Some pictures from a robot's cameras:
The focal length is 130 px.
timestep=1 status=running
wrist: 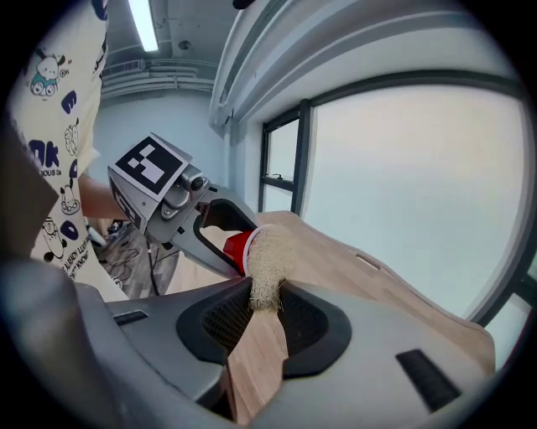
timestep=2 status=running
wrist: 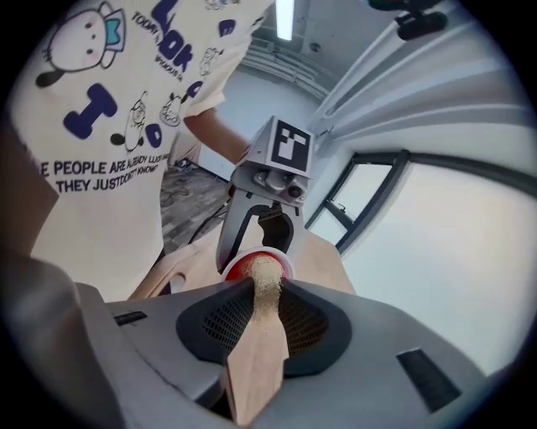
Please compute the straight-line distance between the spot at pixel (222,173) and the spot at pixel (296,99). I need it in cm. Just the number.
225
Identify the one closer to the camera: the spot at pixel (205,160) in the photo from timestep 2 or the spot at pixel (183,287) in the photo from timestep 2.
spot at pixel (183,287) in the photo from timestep 2
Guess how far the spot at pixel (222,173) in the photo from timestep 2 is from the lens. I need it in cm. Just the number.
249
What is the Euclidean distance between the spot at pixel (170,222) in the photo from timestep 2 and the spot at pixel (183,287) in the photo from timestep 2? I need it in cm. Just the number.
118
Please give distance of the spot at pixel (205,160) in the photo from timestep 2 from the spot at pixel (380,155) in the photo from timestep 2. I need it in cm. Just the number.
292
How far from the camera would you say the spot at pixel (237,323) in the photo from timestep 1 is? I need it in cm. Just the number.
8
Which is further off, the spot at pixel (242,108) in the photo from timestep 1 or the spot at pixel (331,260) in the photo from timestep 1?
spot at pixel (242,108) in the photo from timestep 1
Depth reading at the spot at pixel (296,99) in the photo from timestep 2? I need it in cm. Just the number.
209
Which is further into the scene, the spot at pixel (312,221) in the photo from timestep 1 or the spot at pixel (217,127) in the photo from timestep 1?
spot at pixel (217,127) in the photo from timestep 1
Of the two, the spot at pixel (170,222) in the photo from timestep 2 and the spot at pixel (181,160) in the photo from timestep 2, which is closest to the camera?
spot at pixel (170,222) in the photo from timestep 2
